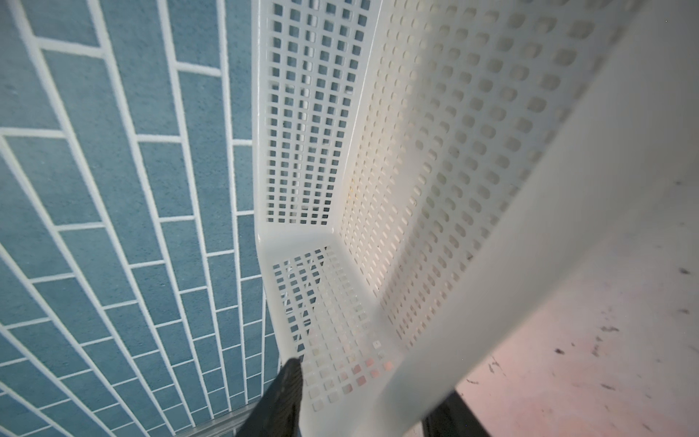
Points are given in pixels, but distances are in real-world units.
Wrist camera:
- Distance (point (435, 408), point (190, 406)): 28.1 inches.
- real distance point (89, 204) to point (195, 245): 4.2 inches.
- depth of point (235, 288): 16.2 inches.
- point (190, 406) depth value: 22.1 inches.
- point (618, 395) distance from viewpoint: 4.3 inches.
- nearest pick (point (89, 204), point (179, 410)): Point (89, 204).
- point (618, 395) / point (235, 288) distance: 17.3 inches.
